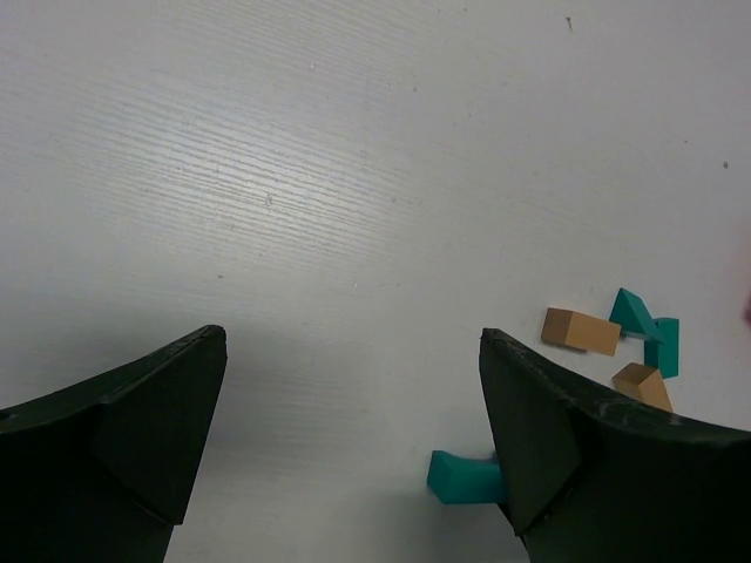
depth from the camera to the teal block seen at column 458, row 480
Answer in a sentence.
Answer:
The teal block seen at column 458, row 480 has a depth from the camera of 11.7 inches.
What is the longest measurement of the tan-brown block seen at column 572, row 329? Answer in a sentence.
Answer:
The actual length of the tan-brown block seen at column 572, row 329 is close to 2.2 inches.
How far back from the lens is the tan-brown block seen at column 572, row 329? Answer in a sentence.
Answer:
The image puts the tan-brown block seen at column 572, row 329 at a depth of 12.8 inches.
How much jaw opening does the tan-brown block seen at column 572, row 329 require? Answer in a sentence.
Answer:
The width across the tan-brown block seen at column 572, row 329 works out to 1.0 inches.
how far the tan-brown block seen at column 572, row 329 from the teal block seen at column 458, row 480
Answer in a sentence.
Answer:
A straight line from the tan-brown block seen at column 572, row 329 to the teal block seen at column 458, row 480 would be 5.2 inches long.
